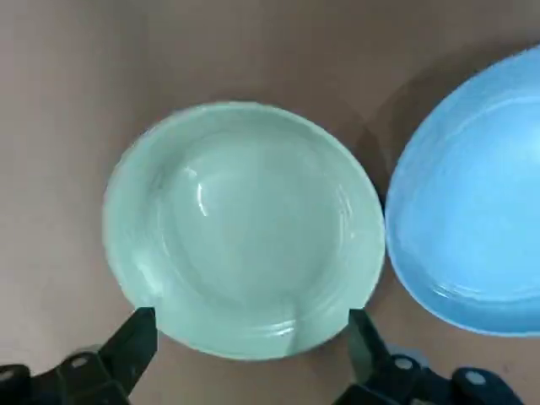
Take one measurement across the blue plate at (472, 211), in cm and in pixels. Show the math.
Actual size: about 17.8 cm
Edges: (462, 83), (462, 328)
Size in the image = 328 - 83 = 245 px
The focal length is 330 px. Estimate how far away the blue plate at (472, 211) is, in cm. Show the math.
Distance from the camera = focal length * actual size / size in the image = 330 * 17.8 / 245 = 24.0 cm
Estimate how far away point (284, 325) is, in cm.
27.8
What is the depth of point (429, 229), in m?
0.249
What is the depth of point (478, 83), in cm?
20.4
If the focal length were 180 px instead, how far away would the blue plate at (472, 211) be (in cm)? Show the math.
Distance from the camera = focal length * actual size / size in the image = 180 * 17.8 / 245 = 13.1 cm
